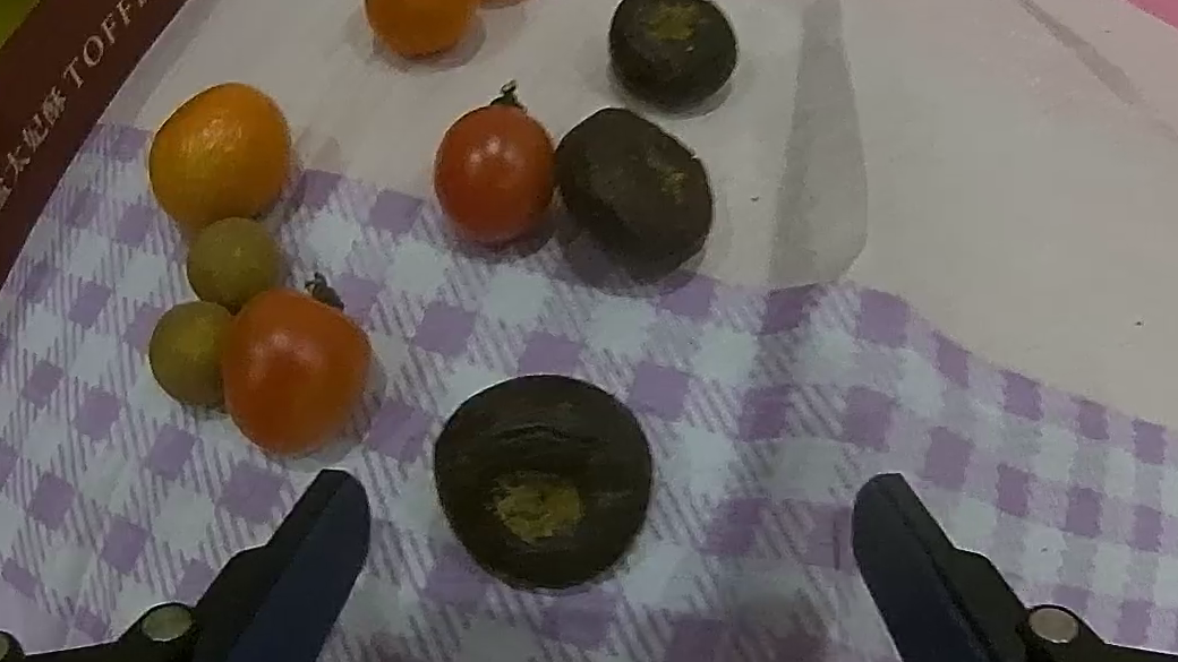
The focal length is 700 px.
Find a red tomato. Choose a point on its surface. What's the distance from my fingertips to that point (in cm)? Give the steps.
Where the fingertips would meet: at (614, 483), depth ≈ 12.9 cm
Red tomato: at (495, 157), depth ≈ 15.0 cm
Forward = object depth − fingertip depth = 15.0 − 12.9 = 2.1 cm
Right of the fingertips ≈ -2.6 cm
Down from the fingertips ≈ -6.6 cm
Total distance = √(forward² + right² + down²) = √(2.1² + (-2.6)² + (-6.6)²) = 7.4 cm
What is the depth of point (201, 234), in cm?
14.5
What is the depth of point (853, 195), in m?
0.168
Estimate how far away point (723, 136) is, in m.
0.191
